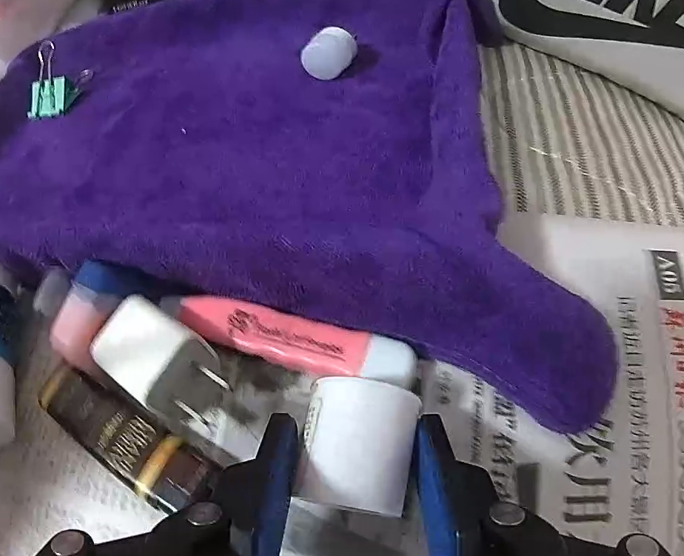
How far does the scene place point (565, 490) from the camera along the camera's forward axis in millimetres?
108

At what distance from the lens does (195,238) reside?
0.416ft

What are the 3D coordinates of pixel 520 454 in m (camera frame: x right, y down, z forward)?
(0.051, 0.050, 0.117)

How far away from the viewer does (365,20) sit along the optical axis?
0.779 feet

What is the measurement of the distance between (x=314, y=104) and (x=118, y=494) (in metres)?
0.185

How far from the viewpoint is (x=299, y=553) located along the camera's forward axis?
0.359 feet

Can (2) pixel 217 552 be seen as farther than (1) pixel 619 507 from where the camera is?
No

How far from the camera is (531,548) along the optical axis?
59 millimetres

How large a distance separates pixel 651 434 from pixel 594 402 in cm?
2.7

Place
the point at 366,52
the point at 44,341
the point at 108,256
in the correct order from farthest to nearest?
the point at 366,52, the point at 44,341, the point at 108,256

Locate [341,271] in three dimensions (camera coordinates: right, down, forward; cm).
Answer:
(0.0, -0.2, 12.1)

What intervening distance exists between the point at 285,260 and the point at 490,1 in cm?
20.1

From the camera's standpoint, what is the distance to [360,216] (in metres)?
0.165

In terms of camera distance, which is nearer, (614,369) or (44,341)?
(614,369)

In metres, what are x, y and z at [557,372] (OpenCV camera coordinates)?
(0.058, 0.025, 0.110)

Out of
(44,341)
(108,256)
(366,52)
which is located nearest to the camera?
(108,256)

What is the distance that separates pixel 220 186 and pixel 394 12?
0.146m

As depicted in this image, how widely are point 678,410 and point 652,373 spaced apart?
0.61 inches

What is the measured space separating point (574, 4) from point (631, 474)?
8.52 inches

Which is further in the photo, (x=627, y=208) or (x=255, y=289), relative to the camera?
(x=627, y=208)

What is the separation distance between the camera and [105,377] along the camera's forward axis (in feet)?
0.455

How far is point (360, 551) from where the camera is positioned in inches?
4.25

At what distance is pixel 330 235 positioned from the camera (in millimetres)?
120
